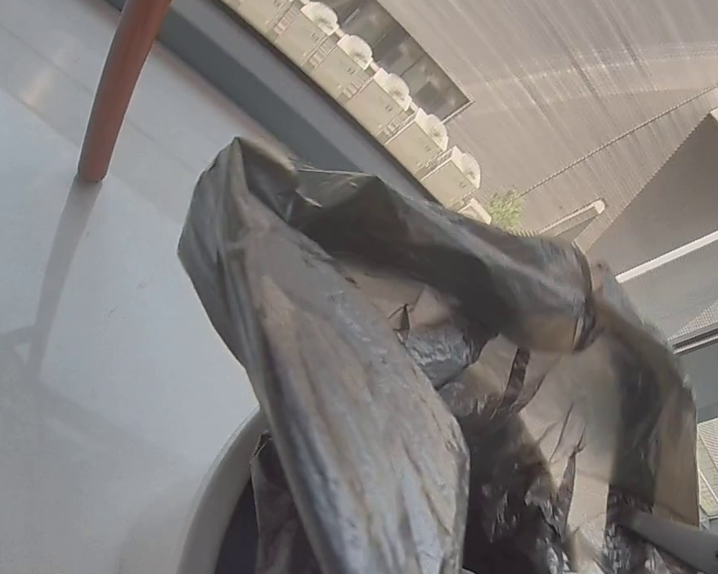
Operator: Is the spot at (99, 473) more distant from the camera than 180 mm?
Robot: yes
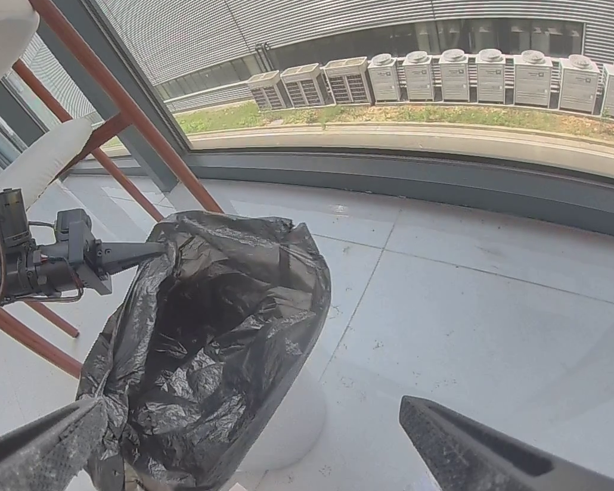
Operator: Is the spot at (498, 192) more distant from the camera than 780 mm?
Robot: no
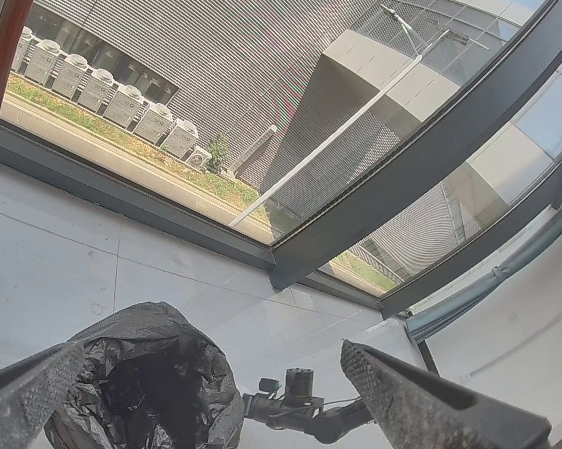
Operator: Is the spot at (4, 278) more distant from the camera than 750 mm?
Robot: no
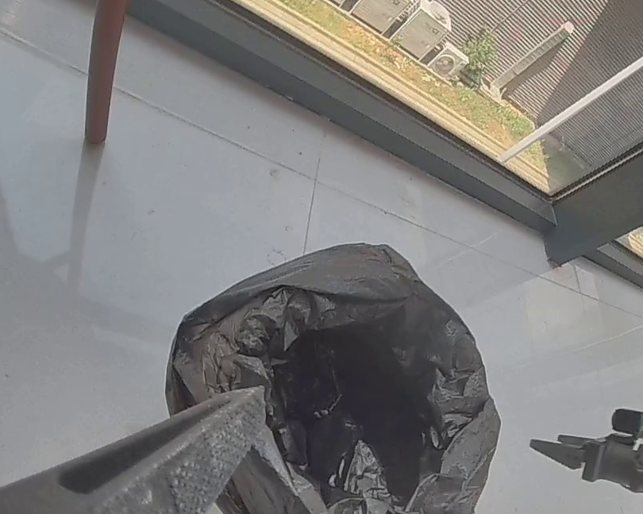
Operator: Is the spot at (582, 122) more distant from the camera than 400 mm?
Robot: yes
